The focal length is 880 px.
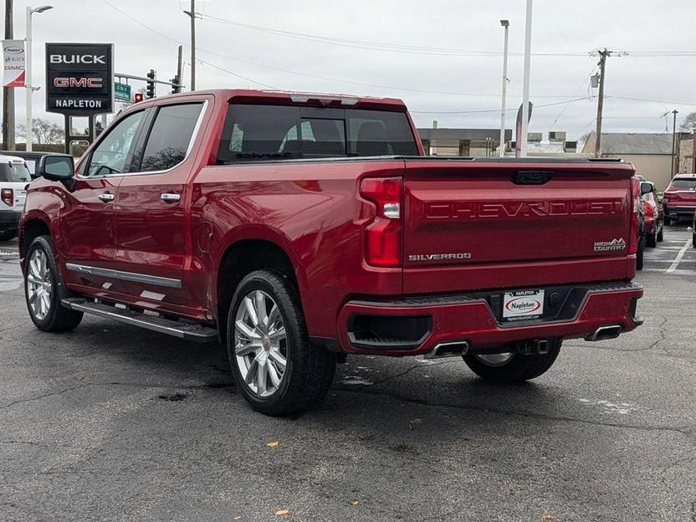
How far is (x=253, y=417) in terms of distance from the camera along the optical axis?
5.24 metres

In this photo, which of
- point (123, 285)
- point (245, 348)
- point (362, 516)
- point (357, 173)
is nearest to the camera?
point (362, 516)

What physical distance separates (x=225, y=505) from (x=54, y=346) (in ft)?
13.2

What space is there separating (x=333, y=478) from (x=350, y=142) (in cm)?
301

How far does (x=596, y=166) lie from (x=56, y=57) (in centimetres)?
3713

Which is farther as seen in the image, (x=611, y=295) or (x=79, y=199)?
(x=79, y=199)

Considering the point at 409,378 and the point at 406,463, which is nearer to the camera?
the point at 406,463

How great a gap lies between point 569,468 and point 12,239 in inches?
725

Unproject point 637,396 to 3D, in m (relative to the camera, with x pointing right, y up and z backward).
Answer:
(1.93, -0.90, -5.86)

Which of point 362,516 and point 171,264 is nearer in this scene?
point 362,516

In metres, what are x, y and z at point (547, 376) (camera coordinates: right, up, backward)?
(1.45, -0.84, -6.40)

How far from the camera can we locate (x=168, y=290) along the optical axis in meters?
6.12

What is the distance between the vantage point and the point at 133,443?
4.72 meters

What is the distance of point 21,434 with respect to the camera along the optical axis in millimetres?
4891

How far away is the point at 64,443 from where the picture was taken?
15.5ft

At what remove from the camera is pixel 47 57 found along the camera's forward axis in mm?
38487

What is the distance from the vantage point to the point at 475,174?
458 centimetres

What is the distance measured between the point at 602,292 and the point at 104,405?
10.2ft

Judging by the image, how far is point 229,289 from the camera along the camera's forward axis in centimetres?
568

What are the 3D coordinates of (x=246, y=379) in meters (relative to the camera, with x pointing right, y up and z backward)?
(-0.62, -0.72, -5.35)

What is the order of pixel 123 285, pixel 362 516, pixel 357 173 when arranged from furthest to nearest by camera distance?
pixel 123 285 → pixel 357 173 → pixel 362 516

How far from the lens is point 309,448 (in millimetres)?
4665

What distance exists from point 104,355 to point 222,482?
3.18 meters
